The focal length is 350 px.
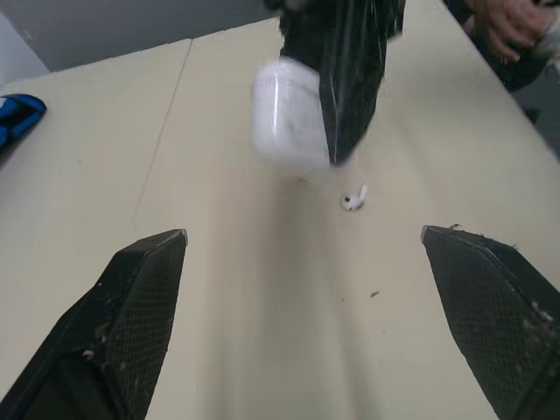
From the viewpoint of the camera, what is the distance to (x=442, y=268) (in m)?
0.090

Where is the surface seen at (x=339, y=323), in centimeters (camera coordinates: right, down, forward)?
(3.8, 7.3, 22.6)

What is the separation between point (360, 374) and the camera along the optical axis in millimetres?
206

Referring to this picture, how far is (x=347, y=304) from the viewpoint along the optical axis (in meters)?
0.232

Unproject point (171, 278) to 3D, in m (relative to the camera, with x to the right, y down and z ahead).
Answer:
(-0.028, 0.017, 0.087)

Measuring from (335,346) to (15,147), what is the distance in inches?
22.36

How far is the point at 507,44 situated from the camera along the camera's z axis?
0.695 m

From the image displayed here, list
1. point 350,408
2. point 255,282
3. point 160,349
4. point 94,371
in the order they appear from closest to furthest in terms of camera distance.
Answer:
point 94,371
point 160,349
point 350,408
point 255,282

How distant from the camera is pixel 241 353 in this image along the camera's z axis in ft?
0.761

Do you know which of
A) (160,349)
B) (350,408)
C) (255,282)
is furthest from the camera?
(255,282)

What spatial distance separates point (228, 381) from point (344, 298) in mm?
93

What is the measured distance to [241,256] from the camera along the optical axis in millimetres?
279

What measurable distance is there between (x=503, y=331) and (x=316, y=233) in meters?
0.206

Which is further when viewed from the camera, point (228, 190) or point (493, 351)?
point (228, 190)

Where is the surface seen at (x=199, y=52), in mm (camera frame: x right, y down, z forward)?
(-130, -256, 549)

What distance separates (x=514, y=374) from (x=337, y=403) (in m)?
0.161

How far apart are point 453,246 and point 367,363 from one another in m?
0.150

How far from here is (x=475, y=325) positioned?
75mm

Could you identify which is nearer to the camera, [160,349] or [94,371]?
[94,371]

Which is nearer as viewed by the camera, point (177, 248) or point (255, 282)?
point (177, 248)

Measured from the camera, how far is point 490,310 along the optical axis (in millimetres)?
70

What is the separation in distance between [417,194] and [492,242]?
20.1 cm

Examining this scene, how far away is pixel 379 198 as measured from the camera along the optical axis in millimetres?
273
